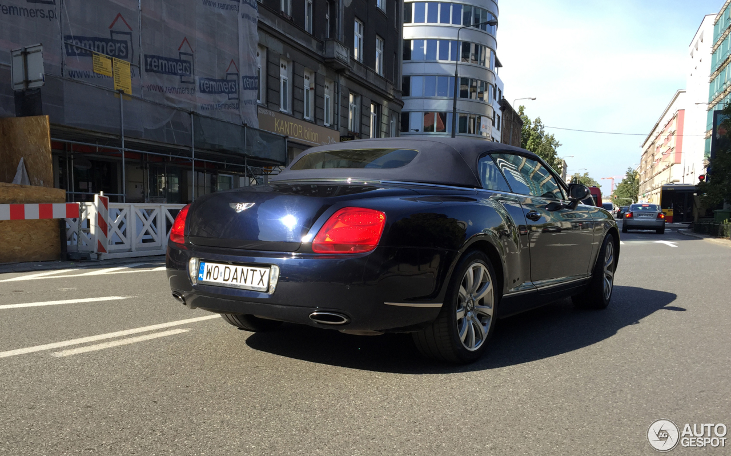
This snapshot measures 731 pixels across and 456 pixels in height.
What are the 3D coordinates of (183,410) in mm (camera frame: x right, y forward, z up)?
(-832, 2867, -832)

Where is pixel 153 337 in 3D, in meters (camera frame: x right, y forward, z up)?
(-1.45, 4.29, -0.75)

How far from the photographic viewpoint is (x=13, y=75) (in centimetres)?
1169

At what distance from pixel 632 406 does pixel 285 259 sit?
189cm

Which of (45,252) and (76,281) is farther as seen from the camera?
(45,252)

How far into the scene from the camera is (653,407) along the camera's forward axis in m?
3.08

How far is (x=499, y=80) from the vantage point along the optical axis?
66125 millimetres

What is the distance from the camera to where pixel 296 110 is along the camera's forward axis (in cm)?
2358

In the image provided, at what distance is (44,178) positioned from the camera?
11438 mm

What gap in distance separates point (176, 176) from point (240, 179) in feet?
9.66

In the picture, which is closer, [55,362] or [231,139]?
[55,362]

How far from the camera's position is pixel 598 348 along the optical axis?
431 centimetres

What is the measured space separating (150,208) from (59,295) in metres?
5.36

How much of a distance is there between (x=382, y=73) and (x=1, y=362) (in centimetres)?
3076

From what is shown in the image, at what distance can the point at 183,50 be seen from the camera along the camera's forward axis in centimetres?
1689

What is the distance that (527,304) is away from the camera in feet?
14.7

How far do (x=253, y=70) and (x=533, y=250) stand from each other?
16668 mm

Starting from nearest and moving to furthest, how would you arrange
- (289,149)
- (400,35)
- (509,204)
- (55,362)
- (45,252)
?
1. (55,362)
2. (509,204)
3. (45,252)
4. (289,149)
5. (400,35)

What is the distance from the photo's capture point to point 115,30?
1458 centimetres

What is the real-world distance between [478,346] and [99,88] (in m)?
11.5

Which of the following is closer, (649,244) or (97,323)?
(97,323)

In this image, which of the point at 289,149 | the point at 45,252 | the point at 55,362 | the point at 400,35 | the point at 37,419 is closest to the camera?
the point at 37,419

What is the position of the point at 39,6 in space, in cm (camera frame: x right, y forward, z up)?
(-668, 1284, 454)
